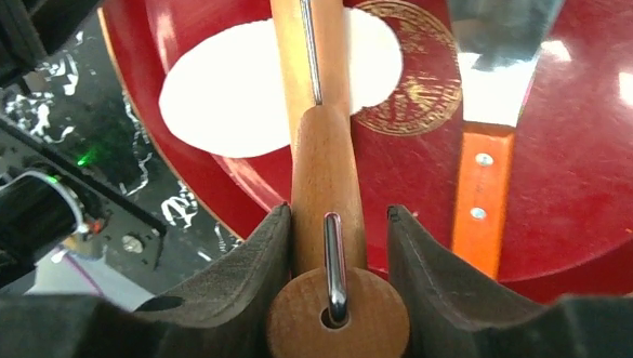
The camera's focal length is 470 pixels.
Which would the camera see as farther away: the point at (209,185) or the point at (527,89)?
point at (209,185)

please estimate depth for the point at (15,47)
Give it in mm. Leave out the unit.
176

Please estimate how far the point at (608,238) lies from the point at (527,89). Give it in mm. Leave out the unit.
90

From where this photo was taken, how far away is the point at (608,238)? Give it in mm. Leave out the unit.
220

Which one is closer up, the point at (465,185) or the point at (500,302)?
point at (500,302)

